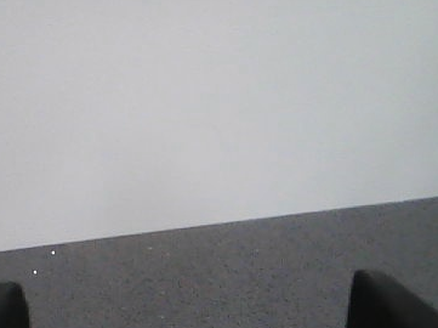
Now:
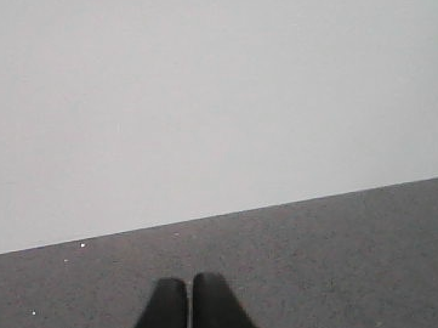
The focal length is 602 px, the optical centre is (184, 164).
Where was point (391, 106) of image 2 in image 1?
[374, 123]
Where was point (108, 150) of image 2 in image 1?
[82, 156]
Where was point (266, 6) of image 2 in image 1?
[255, 18]
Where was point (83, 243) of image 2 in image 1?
[53, 250]
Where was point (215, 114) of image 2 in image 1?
[195, 125]
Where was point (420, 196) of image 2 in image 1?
[395, 225]
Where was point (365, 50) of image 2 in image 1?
[354, 67]
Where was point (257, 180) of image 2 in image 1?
[234, 190]
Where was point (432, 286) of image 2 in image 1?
out of view
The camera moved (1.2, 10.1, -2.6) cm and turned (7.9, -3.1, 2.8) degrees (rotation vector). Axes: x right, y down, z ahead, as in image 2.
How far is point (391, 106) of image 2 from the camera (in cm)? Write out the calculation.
In image 1: (374, 123)
Lens distortion: small
Without the rotation = (374, 123) rotated by (-7.9, 3.1, -2.8) degrees = (410, 196)
Shift in y = 196 - 106 = 90 px
Pixels from centre = 196 - 164 = 32 px
Depth = (focal length * move down - pixels from centre * move ahead) / shift = (602 * 10.1 - 32 * (-2.6)) / 90 = (6080.2 - (-83.2)) / 90 = 6163.4 / 90 = 68.5 cm
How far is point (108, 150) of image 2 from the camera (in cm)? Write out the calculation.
In image 1: (82, 156)
Lens distortion: small
Without the rotation = (82, 156) rotated by (-7.9, 3.1, -2.8) degrees = (116, 243)
Shift in y = 243 - 150 = 93 px
Pixels from centre = 243 - 164 = 79 px
Depth = (focal length * move down - pixels from centre * move ahead) / shift = (602 * 10.1 - 79 * (-2.6)) / 93 = (6080.2 - (-205.4)) / 93 = 6285.6 / 93 = 67.6 cm
